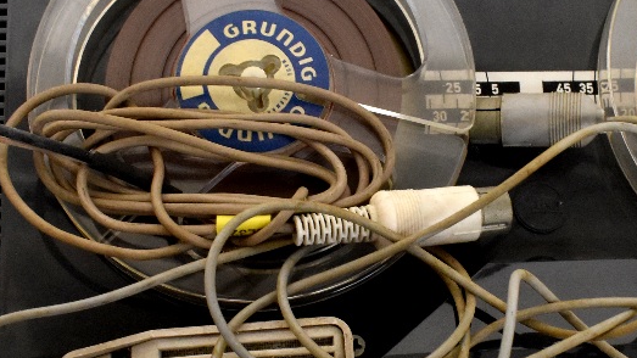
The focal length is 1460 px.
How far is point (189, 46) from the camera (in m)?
0.467
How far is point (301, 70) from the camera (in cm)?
46.8
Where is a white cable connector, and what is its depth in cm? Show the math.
Position in the image: (408, 218)
Edge pixels: (294, 228), (510, 208)
Size in pixels = sqrt((510 - 294)^2 + (228 - 208)^2) = 217 px
Actual size ≈ 6.6 cm
Depth = focal length * actual size / size in pixels = 1460 * 6.6 / 217 = 44.4 cm
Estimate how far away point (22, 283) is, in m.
0.473
